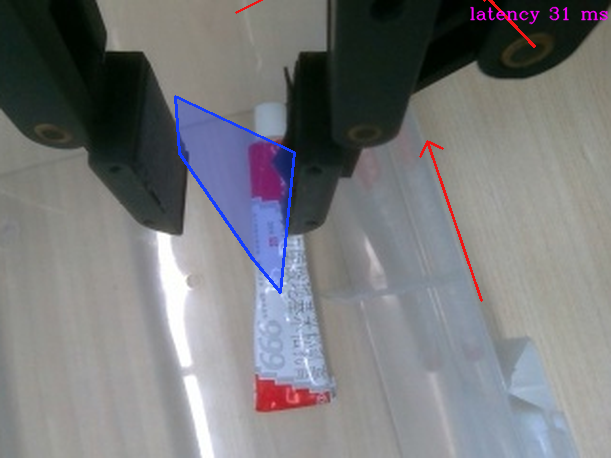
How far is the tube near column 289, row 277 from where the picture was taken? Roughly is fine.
17 cm
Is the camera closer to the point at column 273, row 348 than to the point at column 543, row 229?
Yes
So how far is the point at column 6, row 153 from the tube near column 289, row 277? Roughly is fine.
15 cm
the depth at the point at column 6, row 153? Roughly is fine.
19 cm
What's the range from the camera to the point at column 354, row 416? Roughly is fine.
18 cm
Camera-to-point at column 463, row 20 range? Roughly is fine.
6 cm
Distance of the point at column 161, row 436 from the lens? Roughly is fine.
17 cm
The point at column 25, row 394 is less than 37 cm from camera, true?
Yes
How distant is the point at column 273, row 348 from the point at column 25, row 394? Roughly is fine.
11 cm
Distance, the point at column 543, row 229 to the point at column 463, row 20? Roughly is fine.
16 cm
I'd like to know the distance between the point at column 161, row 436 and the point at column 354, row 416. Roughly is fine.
8 cm
